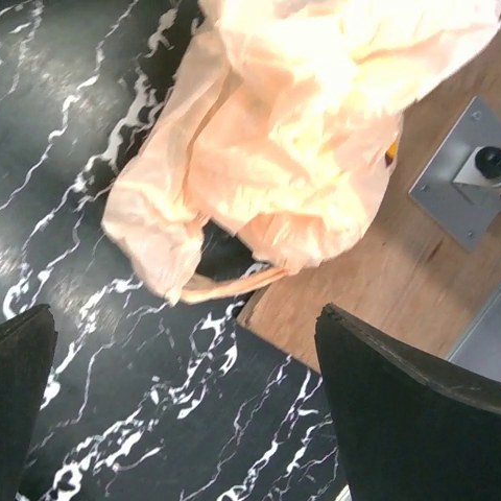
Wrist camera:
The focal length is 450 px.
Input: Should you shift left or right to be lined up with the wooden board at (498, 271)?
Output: For the wooden board, it's right.
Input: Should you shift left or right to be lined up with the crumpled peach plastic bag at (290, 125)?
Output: For the crumpled peach plastic bag, it's right.
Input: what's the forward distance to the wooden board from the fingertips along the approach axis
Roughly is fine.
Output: Close to 19 cm.
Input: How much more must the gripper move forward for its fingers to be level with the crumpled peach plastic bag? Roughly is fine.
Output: Looks like 7 cm.
